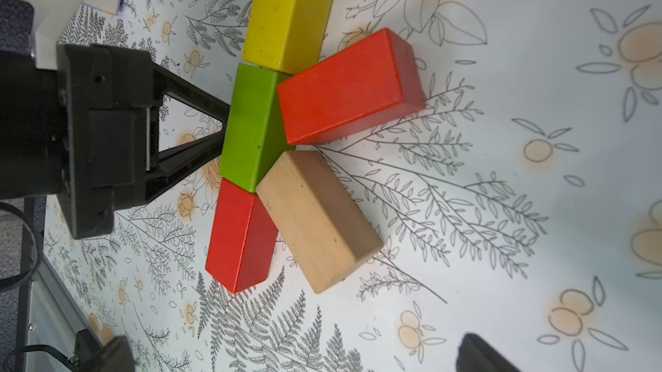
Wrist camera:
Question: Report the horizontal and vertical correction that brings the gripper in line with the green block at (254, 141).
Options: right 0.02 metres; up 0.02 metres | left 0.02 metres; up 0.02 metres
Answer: left 0.02 metres; up 0.02 metres

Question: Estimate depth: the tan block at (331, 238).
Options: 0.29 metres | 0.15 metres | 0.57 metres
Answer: 0.15 metres

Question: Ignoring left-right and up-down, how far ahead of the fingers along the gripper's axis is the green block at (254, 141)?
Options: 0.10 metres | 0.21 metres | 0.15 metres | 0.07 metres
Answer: 0.10 metres

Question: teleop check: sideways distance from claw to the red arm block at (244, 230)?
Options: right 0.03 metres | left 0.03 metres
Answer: left 0.03 metres

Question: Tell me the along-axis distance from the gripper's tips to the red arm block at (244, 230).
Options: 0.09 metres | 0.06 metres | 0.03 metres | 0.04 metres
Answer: 0.09 metres

